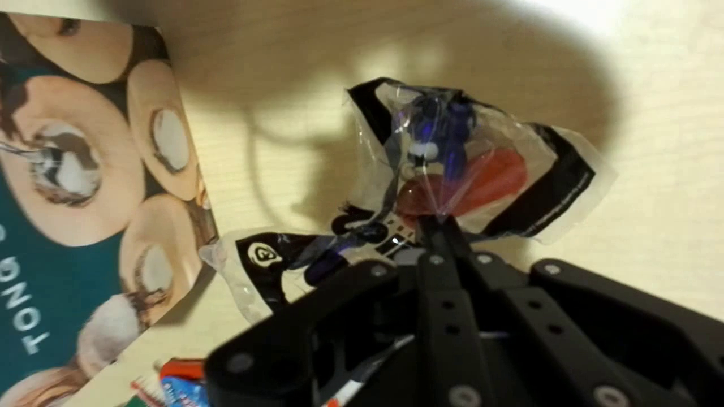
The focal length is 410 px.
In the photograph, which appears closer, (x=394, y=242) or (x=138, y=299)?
(x=394, y=242)

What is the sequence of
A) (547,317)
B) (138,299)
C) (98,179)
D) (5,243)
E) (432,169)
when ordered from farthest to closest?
1. (138,299)
2. (98,179)
3. (5,243)
4. (432,169)
5. (547,317)

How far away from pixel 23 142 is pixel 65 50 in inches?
2.61

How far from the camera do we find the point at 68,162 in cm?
24.3

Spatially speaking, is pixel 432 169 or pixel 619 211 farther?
pixel 619 211

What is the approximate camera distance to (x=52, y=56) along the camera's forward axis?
0.240 metres

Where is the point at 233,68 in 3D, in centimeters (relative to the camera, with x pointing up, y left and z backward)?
(10.8, 10.5, -33.0)

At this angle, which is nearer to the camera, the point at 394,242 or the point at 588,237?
the point at 394,242

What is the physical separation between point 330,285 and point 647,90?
0.266 m

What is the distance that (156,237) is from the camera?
311 mm

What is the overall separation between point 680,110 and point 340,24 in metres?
0.234

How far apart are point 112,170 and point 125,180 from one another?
0.037 ft

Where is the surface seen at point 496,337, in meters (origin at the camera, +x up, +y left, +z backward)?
(-0.031, -0.031, -0.097)

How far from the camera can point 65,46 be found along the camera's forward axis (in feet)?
0.817

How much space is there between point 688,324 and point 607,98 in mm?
222

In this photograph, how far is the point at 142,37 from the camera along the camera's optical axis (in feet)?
1.021

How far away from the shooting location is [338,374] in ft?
0.353

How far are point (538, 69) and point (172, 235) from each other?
297 mm

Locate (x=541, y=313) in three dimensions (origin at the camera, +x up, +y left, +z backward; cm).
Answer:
(-2.5, -4.0, -9.5)

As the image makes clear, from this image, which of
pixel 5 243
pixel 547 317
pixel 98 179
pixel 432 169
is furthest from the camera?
pixel 98 179

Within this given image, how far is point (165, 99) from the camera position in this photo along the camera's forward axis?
0.330 m

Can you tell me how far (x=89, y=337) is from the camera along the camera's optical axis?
0.836ft

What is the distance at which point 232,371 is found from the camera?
3.29 inches
